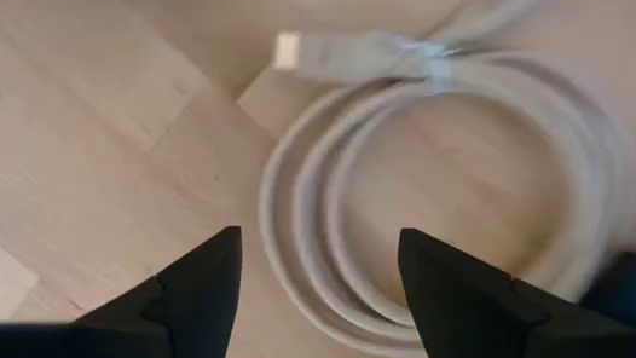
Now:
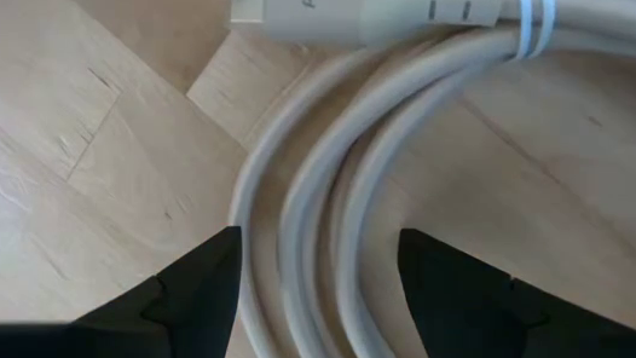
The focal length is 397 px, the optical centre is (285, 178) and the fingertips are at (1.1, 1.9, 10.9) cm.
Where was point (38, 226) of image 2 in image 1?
[124, 185]
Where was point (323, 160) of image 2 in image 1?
[322, 147]
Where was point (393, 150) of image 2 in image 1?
[360, 143]
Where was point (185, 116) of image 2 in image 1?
[234, 116]
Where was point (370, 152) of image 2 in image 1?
[348, 144]
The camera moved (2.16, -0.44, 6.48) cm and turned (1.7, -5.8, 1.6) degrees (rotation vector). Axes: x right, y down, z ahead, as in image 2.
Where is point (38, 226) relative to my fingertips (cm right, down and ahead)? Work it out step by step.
Match in image 1: (124, 185)
Lens distortion: small
Without the rotation = (124, 185) rotated by (-1.7, 5.8, -1.6) degrees = (169, 200)
Disparity in x = 169 - 38 = 131 px
Pixels from centre = 169 - 285 = -116 px
Depth = (focal length * move right - pixels from centre * move ahead) / disparity = (397 * 2.16 - (-116) * 6.48) / 131 = (857.52 - (-751.68)) / 131 = 1609.2 / 131 = 12.3 cm
Right of the camera = (x - centre x) * depth / focal length = (38 - 285) * 12.3 / 397 = -7.7 cm
Down from the camera = (y - centre y) * depth / focal length = (226 - 178) * 12.3 / 397 = 1.5 cm
From the fingertips = (right, down, depth) - fingertips = (-7.7, 1.5, 12.3) - (1.1, 1.9, 10.9) = (-8.8, -0.4, 1.4) cm
Between the fingers? no
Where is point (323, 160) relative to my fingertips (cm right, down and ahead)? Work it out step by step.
Match in image 1: (322, 147)
Lens distortion: small
Without the rotation = (322, 147) rotated by (-1.7, 5.8, -1.6) degrees = (362, 157)
Disparity in x = 362 - 323 = 39 px
Pixels from centre = 362 - 285 = 77 px
Depth = (focal length * move right - pixels from centre * move ahead) / disparity = (397 * 2.16 - 77 * 6.48) / 39 = (857.52 - 498.96) / 39 = 358.56 / 39 = 9.2 cm
Right of the camera = (x - centre x) * depth / focal length = (323 - 285) * 9.2 / 397 = 0.9 cm
Down from the camera = (y - centre y) * depth / focal length = (160 - 178) * 9.2 / 397 = -0.4 cm
From the fingertips = (right, down, depth) - fingertips = (0.9, -0.4, 9.2) - (1.1, 1.9, 10.9) = (-0.2, -2.3, -1.7) cm
Between the fingers? no
